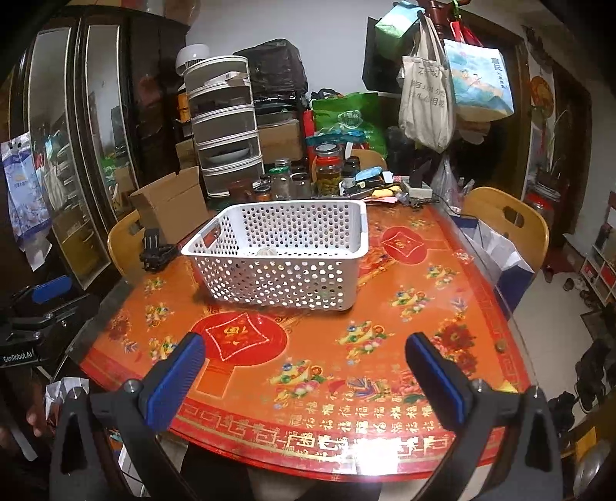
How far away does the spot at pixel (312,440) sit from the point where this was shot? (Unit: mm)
225 mm or so.

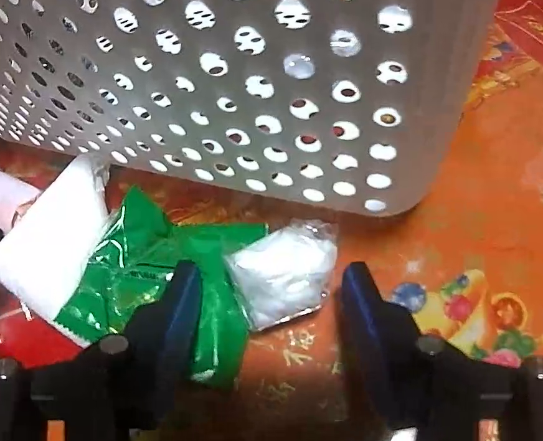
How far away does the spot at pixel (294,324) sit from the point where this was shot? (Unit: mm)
138 mm or so.

